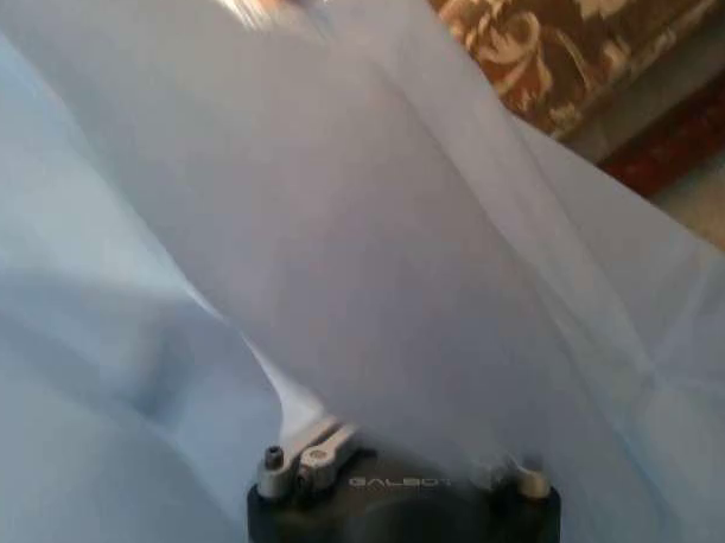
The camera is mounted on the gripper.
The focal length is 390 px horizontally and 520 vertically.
Question: Which is further off, pixel (616, 25) or pixel (659, 155)?
Answer: pixel (659, 155)

Question: Which is further off, pixel (596, 153) or pixel (576, 44)?
Answer: pixel (596, 153)

Question: Which is further off, pixel (673, 203) or pixel (525, 82)?
Answer: pixel (673, 203)

